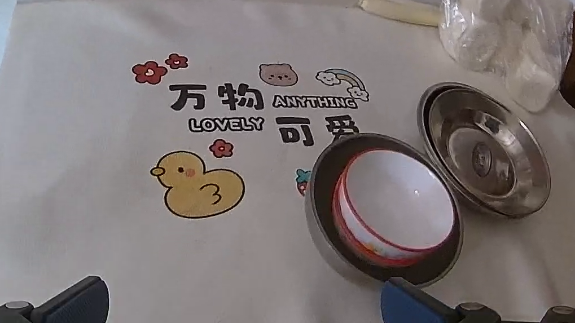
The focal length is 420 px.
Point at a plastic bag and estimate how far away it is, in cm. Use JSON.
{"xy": [508, 22], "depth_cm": 43.3}
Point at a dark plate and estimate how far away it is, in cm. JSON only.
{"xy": [338, 154], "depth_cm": 30.3}
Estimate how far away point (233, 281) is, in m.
0.292
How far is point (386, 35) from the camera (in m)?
0.490
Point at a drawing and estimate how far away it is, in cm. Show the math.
Pixel: (197, 192)
Endpoints: (151, 169), (234, 206)
Size in the image = √((234 − 151)² + (206 − 169)²) = 91 px
Real size ≈ 7.1 cm
Distance = focal length × real size / size in the image = 420 × 7.1 / 91 = 32.8 cm
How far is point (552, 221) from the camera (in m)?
0.380
